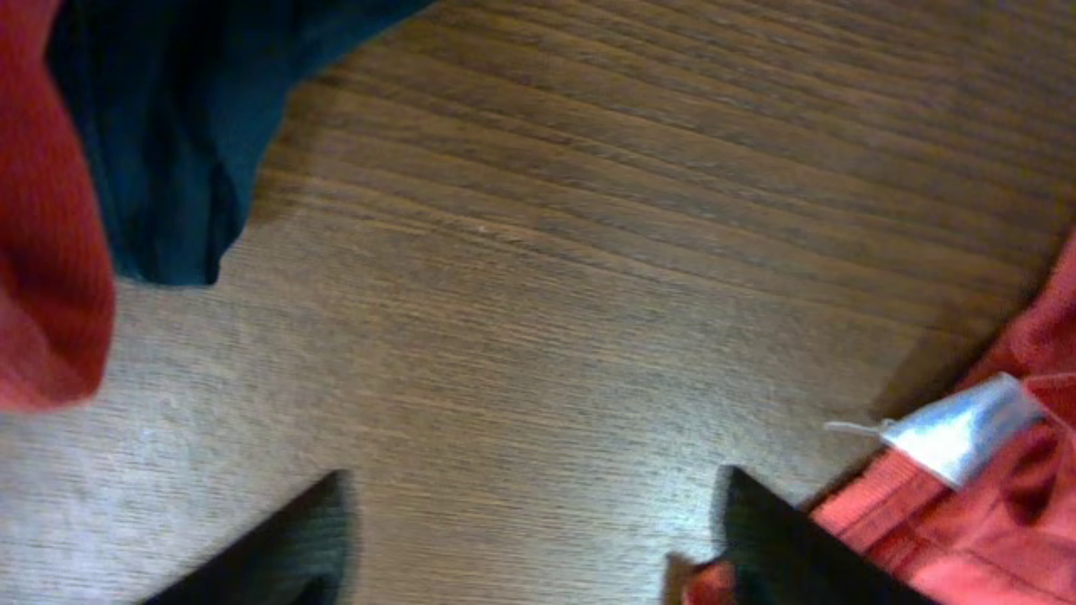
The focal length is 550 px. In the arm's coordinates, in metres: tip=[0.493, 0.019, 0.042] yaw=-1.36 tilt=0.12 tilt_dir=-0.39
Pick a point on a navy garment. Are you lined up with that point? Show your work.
Navy garment: at (177, 69)
Going straight down, the gripper lands at: (524, 368)
Gap right in the image: about -0.059 m
Gap up in the image: about 0.070 m
Image right, in the arm's axes = (cos(yaw), sin(yaw)) = (cos(-1.36), sin(-1.36)) = (0.209, -0.978)
Image up, in the arm's axes = (-sin(yaw), cos(yaw)) = (0.978, 0.209)
Move = gap right * image right + gap up * image up = -0.059 * (0.209, -0.978) + 0.070 * (0.978, 0.209) = (0.056, 0.072) m
Target = tip + move = (0.493, 0.019) + (0.056, 0.072) = (0.549, 0.091) m
Distance to move = sqrt(0.056^2 + 0.072^2) = 0.091 m
Lined up (within 0.02 m)? 0.091 >= 0.02, so no
